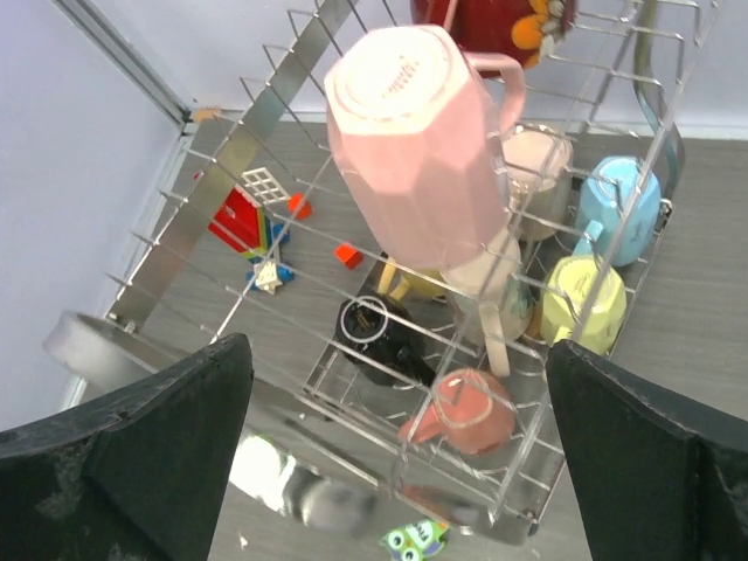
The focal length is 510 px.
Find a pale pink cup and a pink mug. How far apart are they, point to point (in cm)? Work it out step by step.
Pale pink cup: at (415, 125), depth ≈ 20.1 cm
Pink mug: at (466, 415), depth ≈ 44.1 cm
Offset in the image plane ≈ 18.3 cm
Depth offset = 44.1 - 20.1 = 24.0 cm
Straight-line distance = sqrt(offset in the image plane^2 + depth offset^2) = sqrt(18.3^2 + 24.0^2) = 30.2 cm
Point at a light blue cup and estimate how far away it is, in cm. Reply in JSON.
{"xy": [611, 180], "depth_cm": 47.3}
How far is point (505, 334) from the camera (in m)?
0.526
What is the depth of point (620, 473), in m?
0.099
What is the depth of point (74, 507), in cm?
7.0
